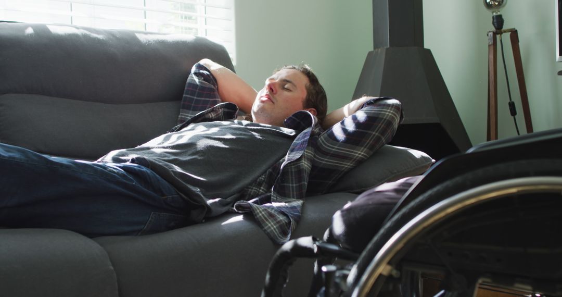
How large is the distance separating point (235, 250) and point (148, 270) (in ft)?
0.67

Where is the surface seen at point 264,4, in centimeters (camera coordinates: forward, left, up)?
(339, 10, 86)

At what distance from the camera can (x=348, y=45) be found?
3.88 meters

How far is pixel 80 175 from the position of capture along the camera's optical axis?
1159 millimetres

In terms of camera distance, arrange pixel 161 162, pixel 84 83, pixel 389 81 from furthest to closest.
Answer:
1. pixel 389 81
2. pixel 84 83
3. pixel 161 162

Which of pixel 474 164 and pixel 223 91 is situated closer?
pixel 474 164

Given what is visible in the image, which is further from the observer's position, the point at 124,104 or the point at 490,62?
the point at 490,62

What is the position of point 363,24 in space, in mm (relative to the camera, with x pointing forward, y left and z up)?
(3932, -581, 865)

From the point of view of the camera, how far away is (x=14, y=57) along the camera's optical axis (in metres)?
1.69

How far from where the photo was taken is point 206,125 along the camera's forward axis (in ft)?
5.63

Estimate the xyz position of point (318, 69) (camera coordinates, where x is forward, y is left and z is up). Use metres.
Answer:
(3.72, -0.25, 0.52)

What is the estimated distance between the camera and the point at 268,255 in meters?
1.27

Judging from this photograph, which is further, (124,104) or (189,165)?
(124,104)

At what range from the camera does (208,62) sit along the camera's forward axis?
207cm

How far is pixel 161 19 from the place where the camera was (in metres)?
3.09

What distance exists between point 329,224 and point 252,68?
6.75 feet

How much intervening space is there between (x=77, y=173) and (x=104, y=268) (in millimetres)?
233

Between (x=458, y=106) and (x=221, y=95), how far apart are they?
214 cm

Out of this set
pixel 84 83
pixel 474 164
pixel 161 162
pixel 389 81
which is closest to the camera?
pixel 474 164

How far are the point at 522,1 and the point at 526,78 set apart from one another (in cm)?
44

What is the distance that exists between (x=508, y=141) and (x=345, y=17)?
11.0 ft

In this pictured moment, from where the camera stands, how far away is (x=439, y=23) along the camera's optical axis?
3688 mm

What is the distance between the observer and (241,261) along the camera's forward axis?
1215mm
